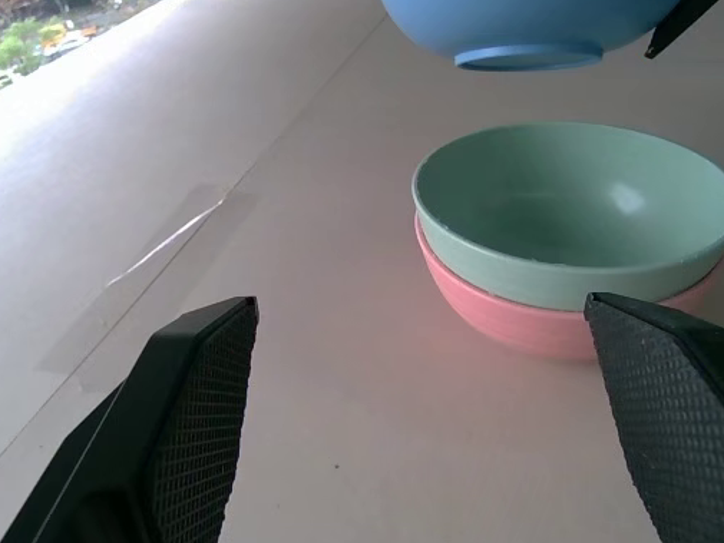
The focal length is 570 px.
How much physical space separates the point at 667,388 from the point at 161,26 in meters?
0.81

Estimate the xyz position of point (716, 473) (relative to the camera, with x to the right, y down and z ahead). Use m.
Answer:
(0.042, 0.024, 0.065)

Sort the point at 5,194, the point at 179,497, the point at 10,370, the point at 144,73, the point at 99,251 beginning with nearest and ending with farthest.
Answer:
the point at 179,497 < the point at 10,370 < the point at 99,251 < the point at 5,194 < the point at 144,73

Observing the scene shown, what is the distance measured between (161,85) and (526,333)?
19.45 inches

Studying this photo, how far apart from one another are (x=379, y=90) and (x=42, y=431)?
36.4 centimetres

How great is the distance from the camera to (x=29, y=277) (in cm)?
35.2

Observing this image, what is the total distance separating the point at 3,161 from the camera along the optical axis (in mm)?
488

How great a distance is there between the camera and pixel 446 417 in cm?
23.2

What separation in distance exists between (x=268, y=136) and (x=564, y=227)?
25.5 centimetres

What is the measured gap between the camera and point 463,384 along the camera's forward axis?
243mm

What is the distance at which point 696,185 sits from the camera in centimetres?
24.2

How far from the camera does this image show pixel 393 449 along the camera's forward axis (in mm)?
225

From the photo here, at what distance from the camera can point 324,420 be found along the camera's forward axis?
24.0 centimetres

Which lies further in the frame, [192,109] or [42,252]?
[192,109]

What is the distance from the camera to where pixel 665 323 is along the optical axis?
3.08 inches

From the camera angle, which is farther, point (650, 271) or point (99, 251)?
point (99, 251)

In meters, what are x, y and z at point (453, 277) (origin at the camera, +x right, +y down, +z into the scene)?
(0.036, 0.002, 0.221)

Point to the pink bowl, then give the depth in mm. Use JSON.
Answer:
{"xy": [515, 324], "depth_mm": 216}
